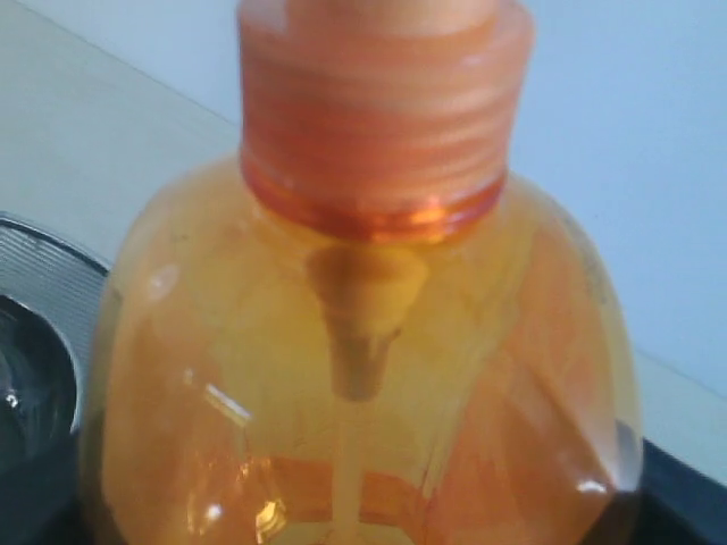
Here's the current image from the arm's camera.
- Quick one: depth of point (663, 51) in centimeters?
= 44.2
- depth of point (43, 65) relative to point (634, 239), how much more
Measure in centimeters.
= 9.4
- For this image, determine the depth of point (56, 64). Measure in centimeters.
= 60.9
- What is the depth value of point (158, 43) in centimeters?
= 59.3
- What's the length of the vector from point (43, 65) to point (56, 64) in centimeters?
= 1.4
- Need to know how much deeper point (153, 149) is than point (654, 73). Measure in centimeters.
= 9.0
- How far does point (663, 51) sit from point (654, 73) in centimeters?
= 1.7
